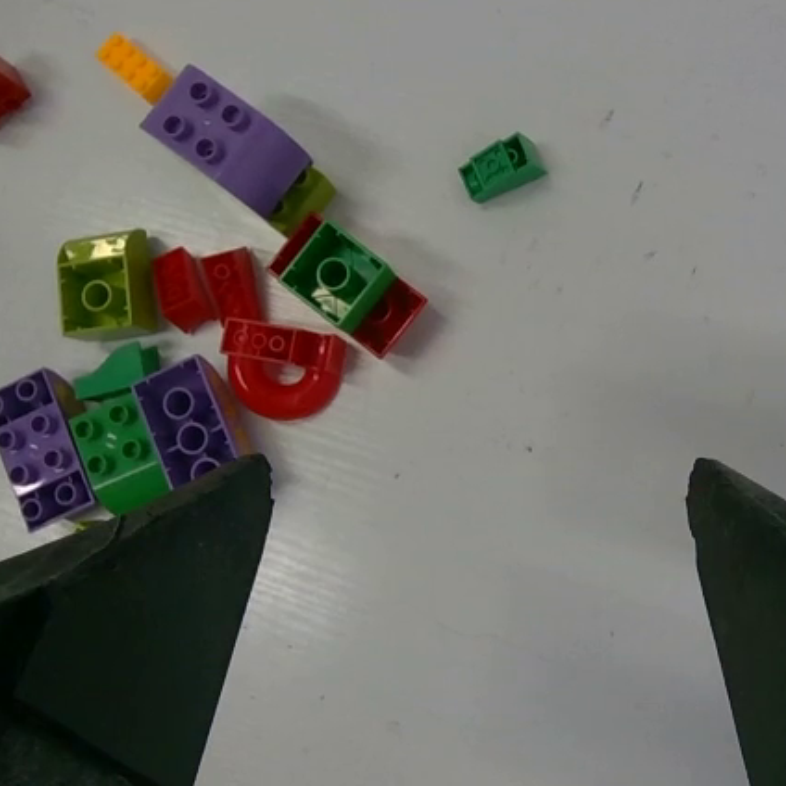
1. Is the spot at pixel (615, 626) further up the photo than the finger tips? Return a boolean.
False.
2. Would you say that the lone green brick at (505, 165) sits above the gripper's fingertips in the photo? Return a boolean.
True.
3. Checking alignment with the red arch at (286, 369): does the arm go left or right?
Should be left.
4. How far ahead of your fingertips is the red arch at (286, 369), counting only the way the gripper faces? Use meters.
Roughly 0.128 meters.
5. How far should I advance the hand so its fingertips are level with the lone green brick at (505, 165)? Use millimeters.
That'd be 189 millimeters.
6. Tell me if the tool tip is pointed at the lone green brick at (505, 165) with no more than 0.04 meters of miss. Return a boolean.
False
